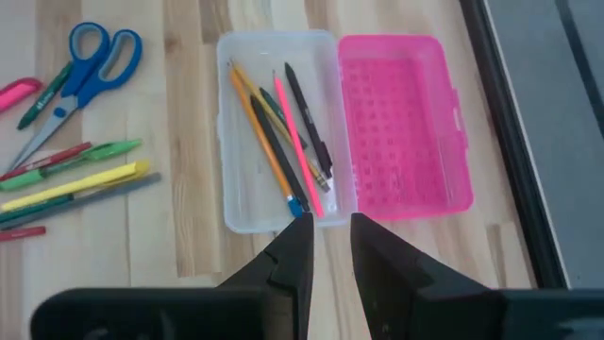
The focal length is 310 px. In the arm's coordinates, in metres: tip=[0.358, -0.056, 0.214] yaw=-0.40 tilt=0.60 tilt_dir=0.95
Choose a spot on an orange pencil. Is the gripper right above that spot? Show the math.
Orange pencil: at (293, 201)
Where the gripper would land: (280, 236)
Error right in the image ~ 0.011 m
Error up in the image ~ 0.036 m
Image right, in the arm's axes = (cos(yaw), sin(yaw)) = (cos(-0.40), sin(-0.40)) = (0.921, -0.389)
Image up, in the arm's axes = (-sin(yaw), cos(yaw)) = (0.389, 0.921)
Move = error right * image right + error up * image up = 0.011 * (0.921, -0.389) + 0.036 * (0.389, 0.921) = (0.024, 0.029) m
Goal = tip + move = (0.358, -0.056) + (0.024, 0.029) = (0.382, -0.027) m
Distance to move = sqrt(0.024**2 + 0.029**2) = 0.038 m
Lined up (within 0.02 m)? 0.038 >= 0.02, so no
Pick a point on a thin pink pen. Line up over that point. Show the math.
Thin pink pen: at (315, 201)
Where the gripper would land: (280, 236)
Error right in the image ~ 0.036 m
Error up in the image ~ 0.037 m
Image right, in the arm's axes = (cos(yaw), sin(yaw)) = (cos(-0.40), sin(-0.40)) = (0.921, -0.389)
Image up, in the arm's axes = (-sin(yaw), cos(yaw)) = (0.389, 0.921)
Move = error right * image right + error up * image up = 0.036 * (0.921, -0.389) + 0.037 * (0.389, 0.921) = (0.048, 0.020) m
Goal = tip + move = (0.358, -0.056) + (0.048, 0.020) = (0.406, -0.036) m
Distance to move = sqrt(0.048**2 + 0.020**2) = 0.052 m
Lined up to begin with (within 0.02 m)? 0.052 >= 0.02, so no
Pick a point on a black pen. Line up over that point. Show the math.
Black pen: at (324, 159)
Where the gripper would land: (280, 236)
Error right in the image ~ 0.045 m
Error up in the image ~ 0.084 m
Image right, in the arm's axes = (cos(yaw), sin(yaw)) = (cos(-0.40), sin(-0.40)) = (0.921, -0.389)
Image up, in the arm's axes = (-sin(yaw), cos(yaw)) = (0.389, 0.921)
Move = error right * image right + error up * image up = 0.045 * (0.921, -0.389) + 0.084 * (0.389, 0.921) = (0.074, 0.060) m
Goal = tip + move = (0.358, -0.056) + (0.074, 0.060) = (0.432, 0.004) m
Distance to move = sqrt(0.074**2 + 0.060**2) = 0.095 m
Lined up to begin with (within 0.02 m)? 0.095 >= 0.02, so no
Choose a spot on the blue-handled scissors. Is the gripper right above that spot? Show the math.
Blue-handled scissors: at (87, 83)
Where the gripper would land: (280, 236)
Error right in the image ~ -0.212 m
Error up in the image ~ 0.160 m
Image right, in the arm's axes = (cos(yaw), sin(yaw)) = (cos(-0.40), sin(-0.40)) = (0.921, -0.389)
Image up, in the arm's axes = (-sin(yaw), cos(yaw)) = (0.389, 0.921)
Move = error right * image right + error up * image up = -0.212 * (0.921, -0.389) + 0.160 * (0.389, 0.921) = (-0.133, 0.230) m
Goal = tip + move = (0.358, -0.056) + (-0.133, 0.230) = (0.225, 0.174) m
Distance to move = sqrt((-0.133)**2 + 0.230**2) = 0.266 m
Lined up (within 0.02 m)? 0.266 >= 0.02, so no
